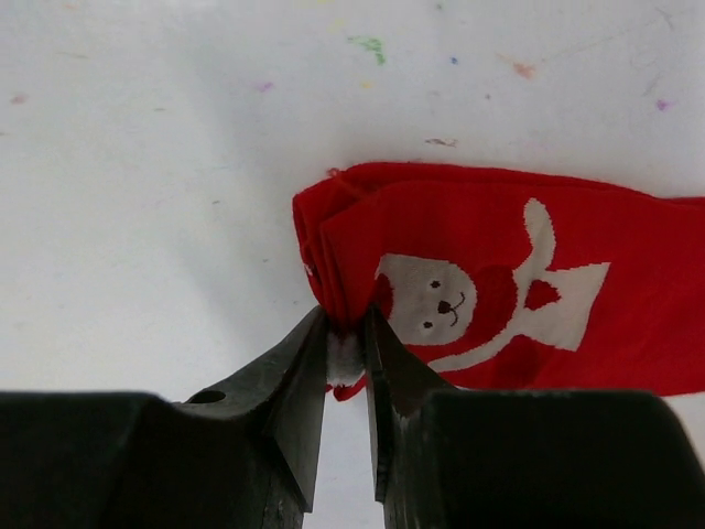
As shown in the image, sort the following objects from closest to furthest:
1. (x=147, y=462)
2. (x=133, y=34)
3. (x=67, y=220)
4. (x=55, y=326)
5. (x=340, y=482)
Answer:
(x=147, y=462) < (x=133, y=34) < (x=67, y=220) < (x=55, y=326) < (x=340, y=482)

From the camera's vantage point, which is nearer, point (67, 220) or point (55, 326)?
point (67, 220)

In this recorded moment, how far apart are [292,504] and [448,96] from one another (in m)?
0.106

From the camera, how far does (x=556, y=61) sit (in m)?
0.111

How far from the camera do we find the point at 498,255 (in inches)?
5.15

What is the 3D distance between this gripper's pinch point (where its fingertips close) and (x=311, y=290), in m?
0.015

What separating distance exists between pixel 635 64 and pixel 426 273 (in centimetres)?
7.9

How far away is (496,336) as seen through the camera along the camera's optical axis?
0.148 metres

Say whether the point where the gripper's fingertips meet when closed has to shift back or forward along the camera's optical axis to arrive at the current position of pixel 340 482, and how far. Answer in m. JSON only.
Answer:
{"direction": "forward", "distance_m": 0.069}

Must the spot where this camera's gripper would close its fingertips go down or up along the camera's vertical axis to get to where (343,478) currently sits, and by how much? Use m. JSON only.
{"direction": "down", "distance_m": 0.090}

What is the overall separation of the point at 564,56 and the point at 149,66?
0.107m

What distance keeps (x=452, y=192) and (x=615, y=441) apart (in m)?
0.095

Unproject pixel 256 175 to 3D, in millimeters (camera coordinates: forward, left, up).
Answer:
(127, 31, 25)

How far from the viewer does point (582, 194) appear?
0.126 meters

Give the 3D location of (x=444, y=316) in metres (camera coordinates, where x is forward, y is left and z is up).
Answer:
(0.142, -0.027, -0.018)

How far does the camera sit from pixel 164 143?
0.396ft

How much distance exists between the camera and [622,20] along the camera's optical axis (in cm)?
10.6

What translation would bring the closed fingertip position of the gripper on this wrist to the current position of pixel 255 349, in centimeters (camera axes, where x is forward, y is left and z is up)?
(1.6, 3.5, -1.5)

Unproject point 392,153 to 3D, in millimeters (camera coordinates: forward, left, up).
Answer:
(124, -9, 31)

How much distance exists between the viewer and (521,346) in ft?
0.496

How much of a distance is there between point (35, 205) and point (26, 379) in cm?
8.4

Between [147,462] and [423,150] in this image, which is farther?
[423,150]

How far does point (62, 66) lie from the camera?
0.109 meters

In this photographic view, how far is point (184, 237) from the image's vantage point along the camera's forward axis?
0.138 metres

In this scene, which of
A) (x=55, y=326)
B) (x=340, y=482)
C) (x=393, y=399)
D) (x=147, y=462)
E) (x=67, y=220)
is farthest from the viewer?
(x=340, y=482)

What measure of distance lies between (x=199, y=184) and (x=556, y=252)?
110mm

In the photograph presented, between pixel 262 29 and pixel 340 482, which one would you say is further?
pixel 340 482
